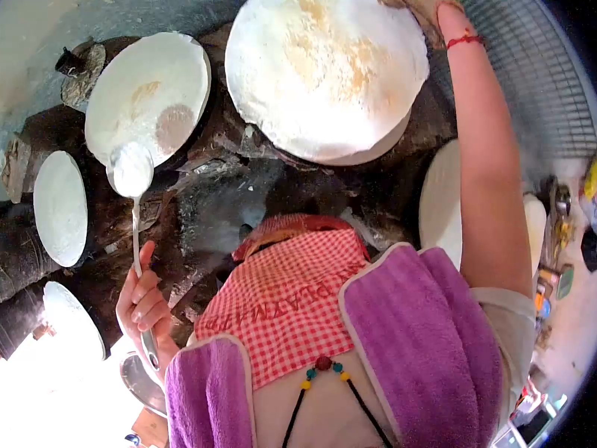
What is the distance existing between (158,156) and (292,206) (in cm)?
94.7

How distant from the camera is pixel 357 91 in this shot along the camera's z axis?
0.346 metres

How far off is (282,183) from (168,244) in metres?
0.750

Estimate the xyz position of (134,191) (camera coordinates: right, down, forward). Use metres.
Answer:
(-0.272, -0.055, 0.310)

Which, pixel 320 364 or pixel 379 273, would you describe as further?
pixel 379 273

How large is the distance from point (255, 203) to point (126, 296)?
1090 mm

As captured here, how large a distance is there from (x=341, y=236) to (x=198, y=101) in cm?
39.0

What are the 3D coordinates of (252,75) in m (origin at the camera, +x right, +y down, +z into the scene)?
(-0.081, -0.297, 0.380)

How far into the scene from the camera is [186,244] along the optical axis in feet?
4.167

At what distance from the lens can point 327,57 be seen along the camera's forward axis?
31.7 centimetres

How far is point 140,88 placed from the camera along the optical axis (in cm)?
37.1

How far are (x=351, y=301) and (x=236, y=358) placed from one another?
0.409 ft

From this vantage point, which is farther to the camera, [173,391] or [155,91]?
[155,91]

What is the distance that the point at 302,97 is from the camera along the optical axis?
38.5 cm

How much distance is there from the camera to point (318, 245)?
31.4 centimetres

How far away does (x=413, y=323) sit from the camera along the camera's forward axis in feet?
0.523

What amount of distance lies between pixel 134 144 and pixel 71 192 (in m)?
0.370

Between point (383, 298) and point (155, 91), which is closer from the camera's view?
point (383, 298)

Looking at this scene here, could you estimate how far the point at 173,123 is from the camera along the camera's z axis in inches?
15.84

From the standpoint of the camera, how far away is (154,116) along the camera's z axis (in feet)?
1.283

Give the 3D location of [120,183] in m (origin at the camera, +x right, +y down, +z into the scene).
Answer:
(-0.303, -0.071, 0.302)
